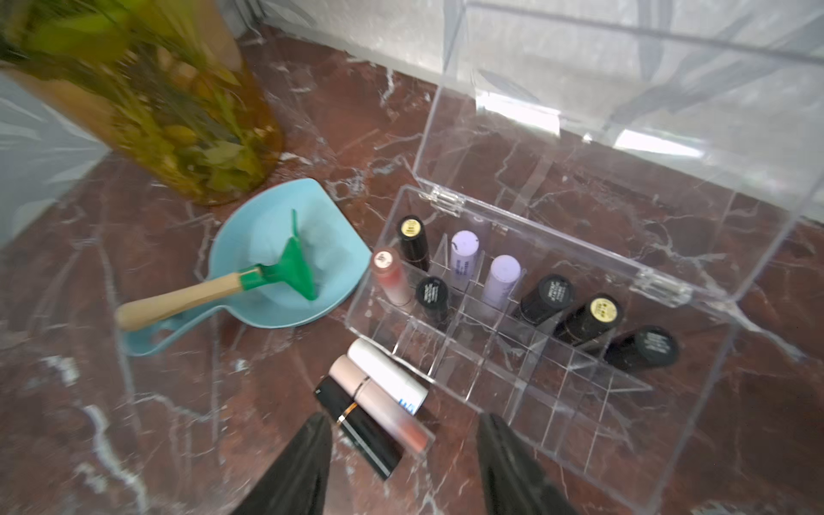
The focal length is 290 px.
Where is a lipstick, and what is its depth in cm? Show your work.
Pixel: (373, 399)
Edges: (333, 364), (427, 449)
Span in the image = sqrt((427 - 333)^2 + (449 - 364)^2) = 127 px
Physical span ≈ 9.0 cm
Depth = focal length * physical span / span in the image = 290 * 9.0 / 127 = 20.6 cm
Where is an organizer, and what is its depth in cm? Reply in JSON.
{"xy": [607, 192], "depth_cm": 27.2}
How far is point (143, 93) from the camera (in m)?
0.257
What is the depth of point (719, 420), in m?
0.198
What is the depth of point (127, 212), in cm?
35.5
